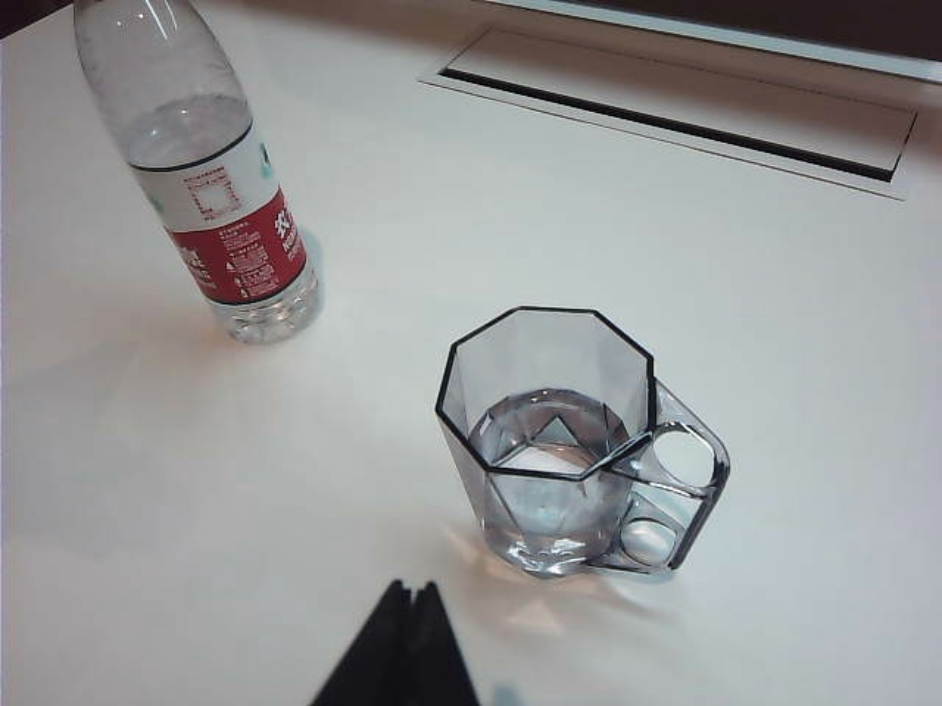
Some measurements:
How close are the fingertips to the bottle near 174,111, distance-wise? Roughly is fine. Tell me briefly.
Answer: The Euclidean distance from the gripper fingertips to the bottle near 174,111 is 0.28 m.
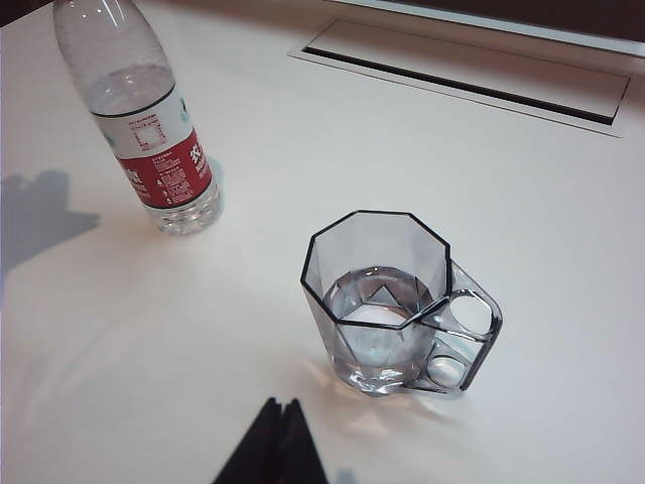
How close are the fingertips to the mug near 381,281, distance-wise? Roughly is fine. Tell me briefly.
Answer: The Euclidean distance from the gripper fingertips to the mug near 381,281 is 0.21 m.
